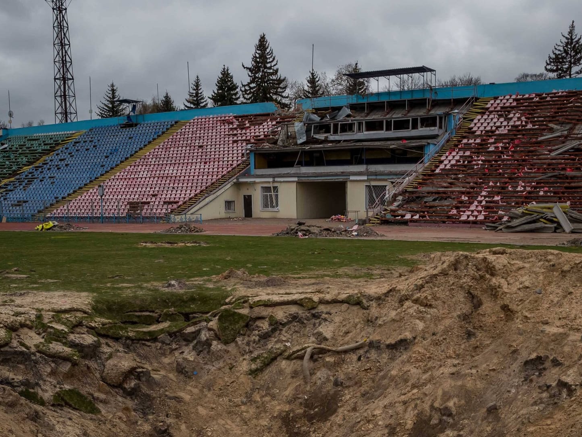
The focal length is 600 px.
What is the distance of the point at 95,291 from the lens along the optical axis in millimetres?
11367

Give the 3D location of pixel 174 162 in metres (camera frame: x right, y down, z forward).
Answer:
(-8.94, -4.27, 46.32)

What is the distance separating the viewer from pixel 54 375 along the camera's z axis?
27.4 feet

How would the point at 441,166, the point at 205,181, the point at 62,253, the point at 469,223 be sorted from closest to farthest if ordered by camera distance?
the point at 62,253 < the point at 469,223 < the point at 441,166 < the point at 205,181

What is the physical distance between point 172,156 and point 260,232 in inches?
843

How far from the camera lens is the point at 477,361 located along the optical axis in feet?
25.8

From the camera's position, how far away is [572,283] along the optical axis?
831 centimetres

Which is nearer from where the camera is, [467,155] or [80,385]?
[80,385]

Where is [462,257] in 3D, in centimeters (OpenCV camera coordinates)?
(282, 64, 969)

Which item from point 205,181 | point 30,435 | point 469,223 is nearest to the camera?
point 30,435

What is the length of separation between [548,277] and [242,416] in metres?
4.98

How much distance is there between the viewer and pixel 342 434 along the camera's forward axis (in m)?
7.82

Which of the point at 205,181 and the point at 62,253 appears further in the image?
the point at 205,181

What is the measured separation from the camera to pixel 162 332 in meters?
9.95

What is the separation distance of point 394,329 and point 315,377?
1.39 metres

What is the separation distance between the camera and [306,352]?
923cm

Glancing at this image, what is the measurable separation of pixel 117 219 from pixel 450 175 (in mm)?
21914

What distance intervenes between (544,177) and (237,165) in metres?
21.6

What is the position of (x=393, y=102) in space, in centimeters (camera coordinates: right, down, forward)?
(760, -858, 4378)

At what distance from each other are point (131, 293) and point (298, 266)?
4.64 metres

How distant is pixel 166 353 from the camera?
9.76 meters

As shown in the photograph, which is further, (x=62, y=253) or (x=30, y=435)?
(x=62, y=253)

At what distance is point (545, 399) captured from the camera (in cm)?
658
